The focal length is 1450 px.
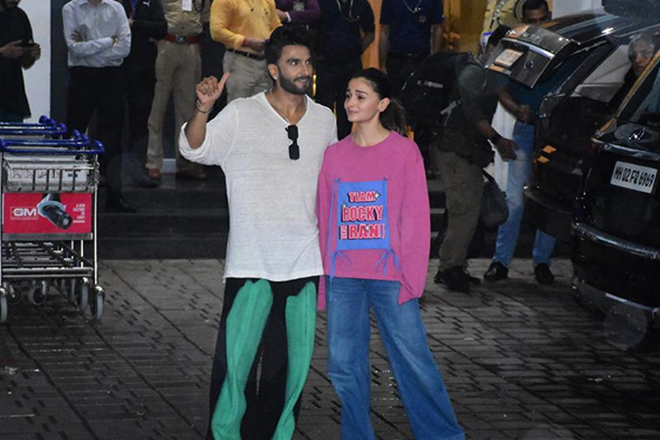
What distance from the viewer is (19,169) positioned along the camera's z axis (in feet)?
31.7

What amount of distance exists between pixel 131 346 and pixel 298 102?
319cm

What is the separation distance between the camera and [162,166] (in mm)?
15160

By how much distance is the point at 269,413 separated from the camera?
6555 millimetres

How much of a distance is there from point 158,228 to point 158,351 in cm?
408

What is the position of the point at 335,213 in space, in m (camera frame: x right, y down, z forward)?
(0.02, -0.03, 6.43)

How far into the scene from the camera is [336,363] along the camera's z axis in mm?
6458

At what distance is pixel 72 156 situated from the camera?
32.6ft

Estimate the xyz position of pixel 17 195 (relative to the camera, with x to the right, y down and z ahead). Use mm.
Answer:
(-2136, -164, 9864)

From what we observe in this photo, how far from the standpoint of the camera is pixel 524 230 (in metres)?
13.6

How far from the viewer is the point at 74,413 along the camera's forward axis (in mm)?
7535

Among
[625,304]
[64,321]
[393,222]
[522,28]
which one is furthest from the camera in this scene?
[522,28]

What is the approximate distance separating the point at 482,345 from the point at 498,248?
2501 mm

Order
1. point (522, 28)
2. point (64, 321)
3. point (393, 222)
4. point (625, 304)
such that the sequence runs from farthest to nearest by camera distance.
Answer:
point (522, 28) > point (64, 321) > point (625, 304) > point (393, 222)

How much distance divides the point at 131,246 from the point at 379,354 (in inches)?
159

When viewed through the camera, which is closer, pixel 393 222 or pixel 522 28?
pixel 393 222

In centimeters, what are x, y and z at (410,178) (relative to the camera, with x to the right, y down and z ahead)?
(36, -19, 642)

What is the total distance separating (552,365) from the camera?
29.6 ft

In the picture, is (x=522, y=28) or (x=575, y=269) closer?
(x=575, y=269)

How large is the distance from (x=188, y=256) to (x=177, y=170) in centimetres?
202

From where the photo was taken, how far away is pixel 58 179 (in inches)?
386

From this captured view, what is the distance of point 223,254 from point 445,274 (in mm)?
2357
